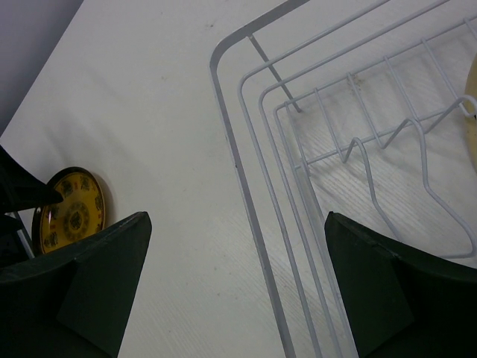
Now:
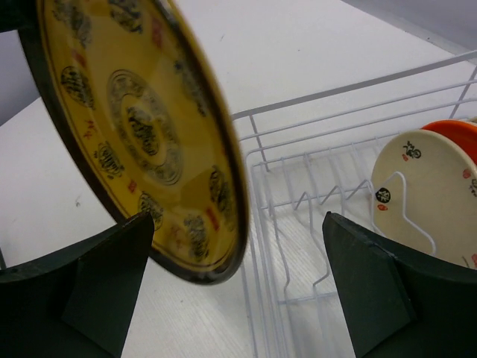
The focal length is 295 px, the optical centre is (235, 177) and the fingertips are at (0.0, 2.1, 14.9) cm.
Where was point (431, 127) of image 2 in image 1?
out of view
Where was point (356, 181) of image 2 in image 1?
[437, 100]
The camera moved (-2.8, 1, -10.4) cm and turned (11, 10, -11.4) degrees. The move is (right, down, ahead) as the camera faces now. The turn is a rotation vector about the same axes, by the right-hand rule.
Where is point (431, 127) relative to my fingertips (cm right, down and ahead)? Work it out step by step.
Match in image 1: out of view, so can't triangulate
Depth by eye ≈ 26.3 cm
Right of the camera ≈ 17.7 cm
Down from the camera ≈ -4.5 cm
Offset = (right, down, depth) - fingertips = (17.7, -4.5, 26.3) - (0.0, 2.1, 14.9) = (17.7, -6.6, 11.4) cm
Between the fingers? no
